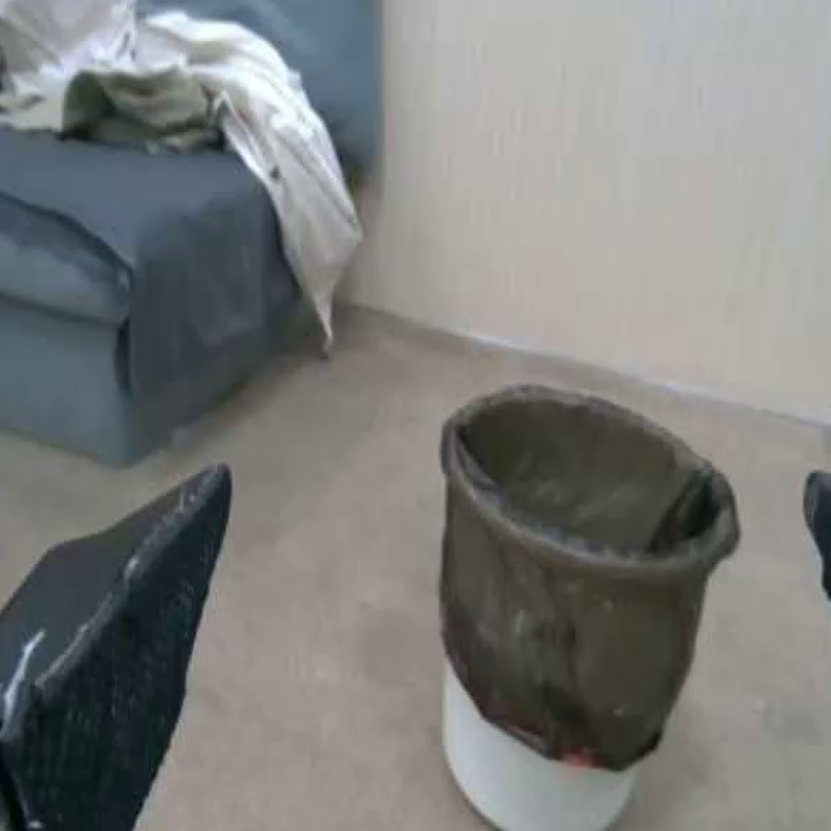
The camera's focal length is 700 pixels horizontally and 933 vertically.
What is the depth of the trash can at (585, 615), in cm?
56.9
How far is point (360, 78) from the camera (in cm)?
136.3
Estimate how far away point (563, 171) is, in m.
1.44
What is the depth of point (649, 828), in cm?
65.2
